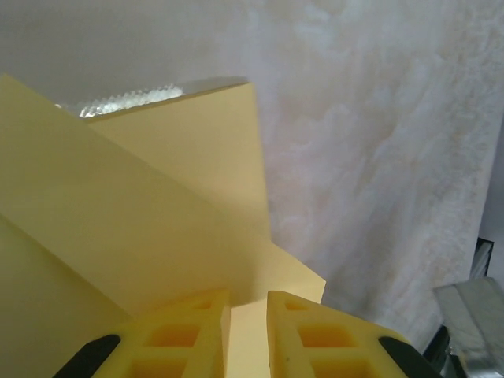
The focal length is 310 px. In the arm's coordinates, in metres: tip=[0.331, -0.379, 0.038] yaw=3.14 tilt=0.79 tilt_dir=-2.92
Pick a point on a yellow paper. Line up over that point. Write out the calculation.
Yellow paper: at (200, 138)
Spot straight below the gripper: (235, 295)
Gap right in the image ≈ -0.002 m
Gap up in the image ≈ 0.048 m
Image right, in the arm's axes = (cos(yaw), sin(yaw)) = (cos(3.14), sin(3.14)) = (-1.000, 0.002)
Image up, in the arm's axes = (-sin(yaw), cos(yaw)) = (-0.002, -1.000)
Move = gap right * image right + gap up * image up = -0.002 * (-1.000, 0.002) + 0.048 * (-0.002, -1.000) = (0.002, -0.048) m
New position = tip + move = (0.331, -0.379) + (0.002, -0.048) = (0.333, -0.427) m
Length of the move = sqrt(0.002^2 + (-0.048)^2) = 0.048 m
Lined up already (within 0.02 m)? 0.048 >= 0.02, so no
